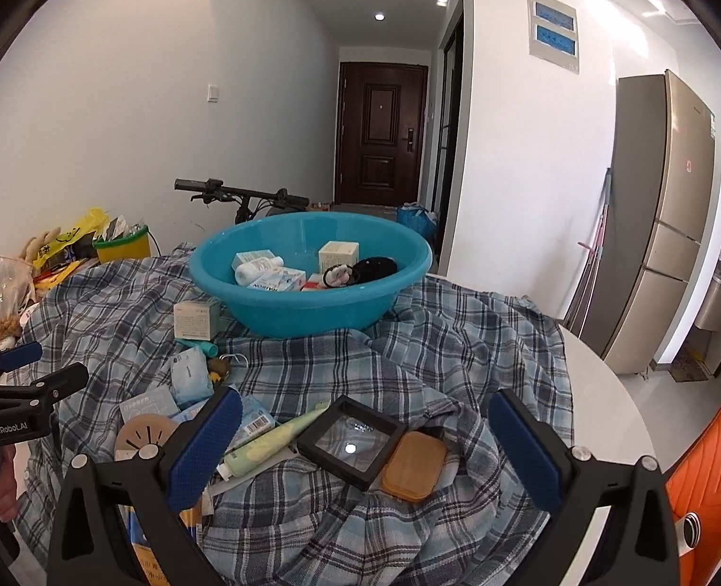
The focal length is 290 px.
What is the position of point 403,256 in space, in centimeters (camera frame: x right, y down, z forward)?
(6.7, -5.8, 45.1)

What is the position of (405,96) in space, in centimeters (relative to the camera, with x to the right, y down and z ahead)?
(60.6, -272.1, 334.5)

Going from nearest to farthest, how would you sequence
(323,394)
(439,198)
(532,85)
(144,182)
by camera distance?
(323,394)
(144,182)
(532,85)
(439,198)

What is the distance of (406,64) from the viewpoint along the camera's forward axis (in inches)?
121.73

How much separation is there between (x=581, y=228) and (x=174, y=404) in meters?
1.958

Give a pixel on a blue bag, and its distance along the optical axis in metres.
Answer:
[414,220], 2.657 metres

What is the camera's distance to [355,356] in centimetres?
30.8

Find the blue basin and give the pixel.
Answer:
[312,291]

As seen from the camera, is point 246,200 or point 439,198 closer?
point 246,200

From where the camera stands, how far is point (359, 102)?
348.0 cm

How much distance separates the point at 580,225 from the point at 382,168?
10.089 feet

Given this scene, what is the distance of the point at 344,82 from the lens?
10.964 ft

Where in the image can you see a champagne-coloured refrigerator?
(663, 220)

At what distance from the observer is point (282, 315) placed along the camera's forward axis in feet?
0.987

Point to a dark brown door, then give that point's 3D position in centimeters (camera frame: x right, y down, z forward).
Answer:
(380, 134), at (28.2, -223.3, 368.2)

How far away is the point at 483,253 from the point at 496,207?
0.285 meters

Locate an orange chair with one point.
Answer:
(711, 482)

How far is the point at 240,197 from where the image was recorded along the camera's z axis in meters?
0.841

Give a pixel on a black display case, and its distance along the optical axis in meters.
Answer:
(352, 440), 0.228 meters

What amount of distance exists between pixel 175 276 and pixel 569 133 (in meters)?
1.836

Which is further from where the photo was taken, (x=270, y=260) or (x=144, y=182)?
(x=144, y=182)

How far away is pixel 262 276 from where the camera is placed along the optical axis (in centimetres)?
41.8

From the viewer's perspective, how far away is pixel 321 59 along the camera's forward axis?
2.460 metres
